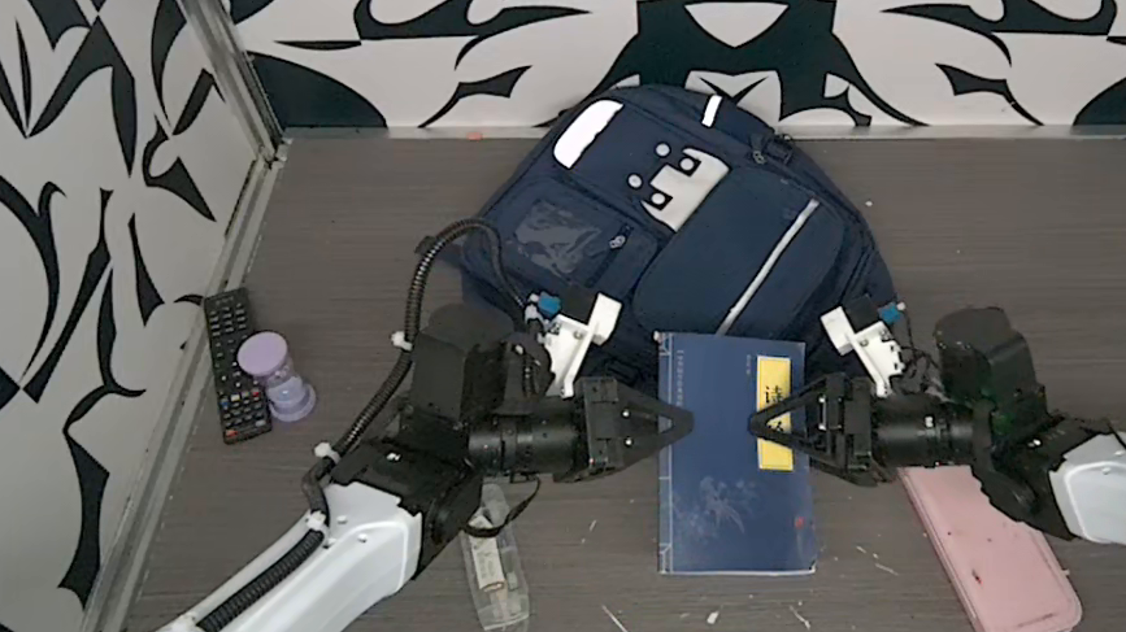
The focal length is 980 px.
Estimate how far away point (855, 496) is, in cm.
93.8
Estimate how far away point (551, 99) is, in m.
1.242
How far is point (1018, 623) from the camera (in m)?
0.833
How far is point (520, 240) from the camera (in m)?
1.049
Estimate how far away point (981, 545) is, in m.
0.881
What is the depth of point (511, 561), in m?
0.890
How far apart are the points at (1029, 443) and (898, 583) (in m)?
0.251
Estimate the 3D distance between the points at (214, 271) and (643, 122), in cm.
54.2
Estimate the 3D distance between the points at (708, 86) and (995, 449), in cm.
65.2
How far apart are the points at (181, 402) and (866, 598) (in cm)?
73.8
